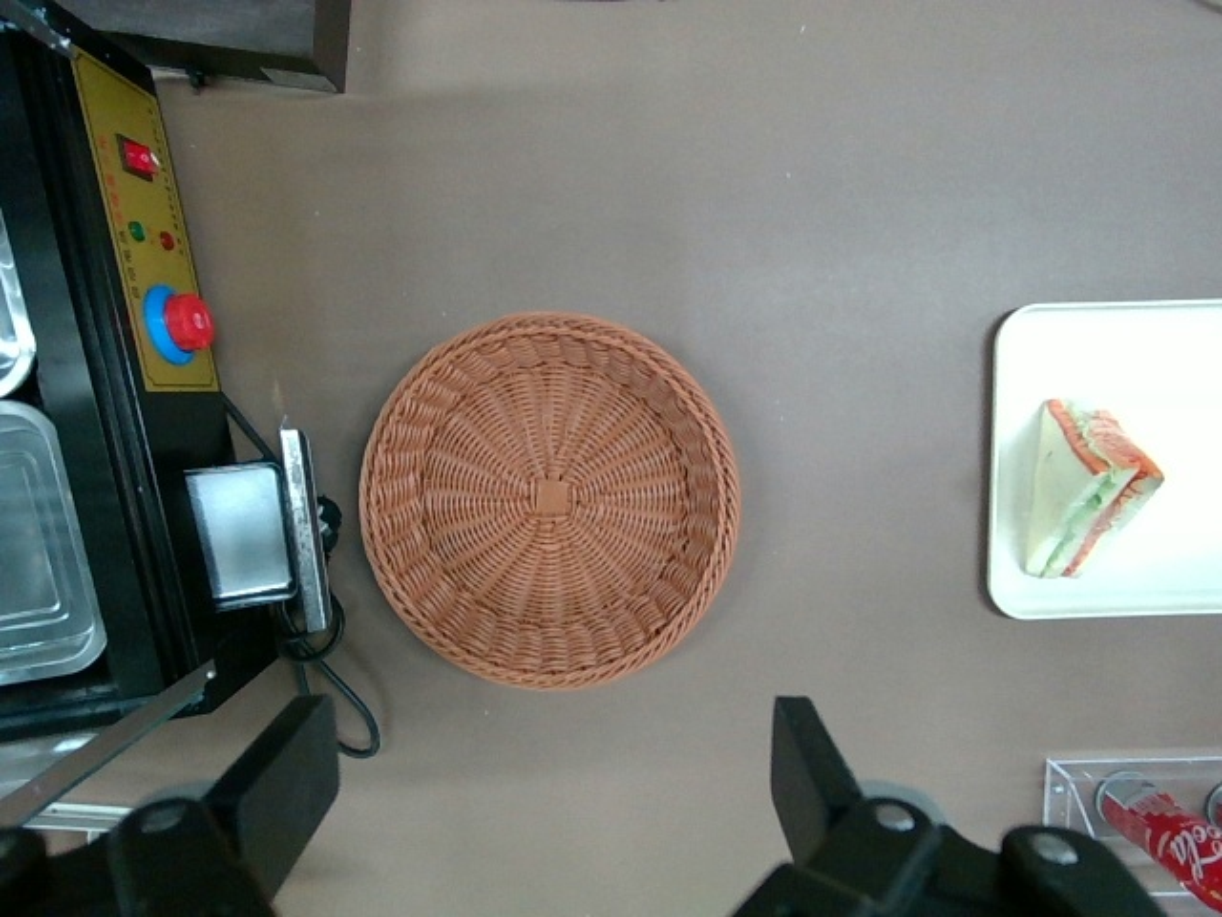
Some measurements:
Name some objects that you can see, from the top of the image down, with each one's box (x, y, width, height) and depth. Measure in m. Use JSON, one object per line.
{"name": "black yellow machine", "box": [0, 0, 330, 743], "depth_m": 0.494}
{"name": "clear plastic container", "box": [0, 212, 36, 185], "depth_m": 0.487}
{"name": "white rectangular tray", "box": [987, 300, 235, 319], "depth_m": 0.613}
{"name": "round wicker basket", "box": [361, 313, 378, 377], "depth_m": 0.608}
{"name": "wrapped sandwich", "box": [1025, 399, 138, 178], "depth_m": 0.534}
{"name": "clear plastic container", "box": [0, 401, 107, 283], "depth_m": 0.521}
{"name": "clear plastic container", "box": [1044, 751, 178, 166], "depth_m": 0.649}
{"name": "red soda can", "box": [1096, 772, 126, 141], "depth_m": 0.560}

